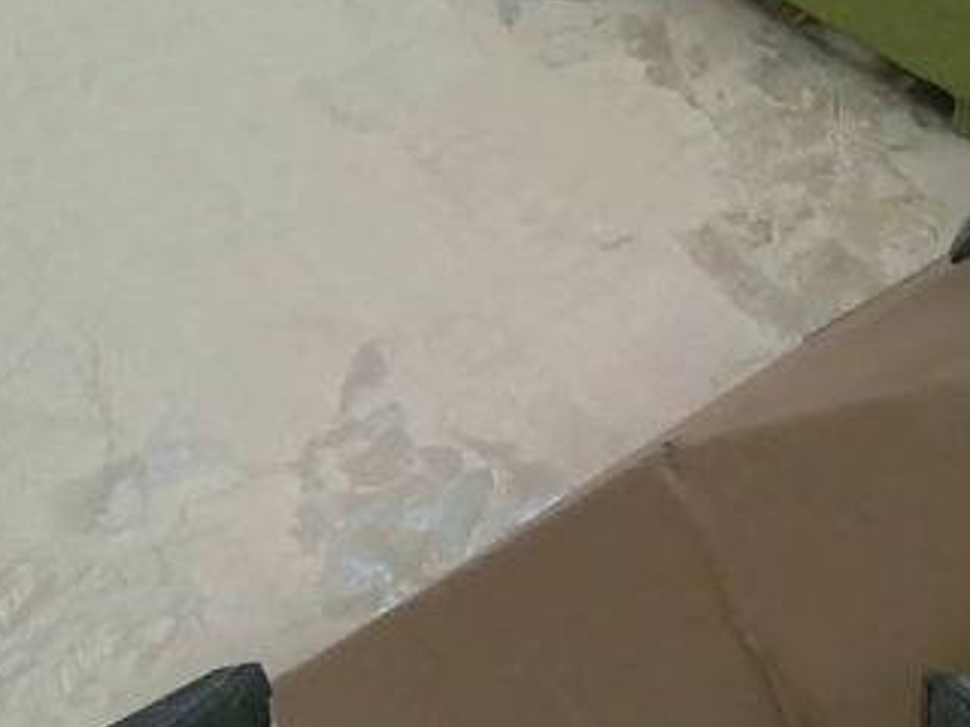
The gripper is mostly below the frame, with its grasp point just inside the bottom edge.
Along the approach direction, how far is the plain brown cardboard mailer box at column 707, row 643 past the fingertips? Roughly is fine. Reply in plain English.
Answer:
Estimated 3 cm.
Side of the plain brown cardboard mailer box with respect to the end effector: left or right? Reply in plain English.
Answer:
Confirmed: right.
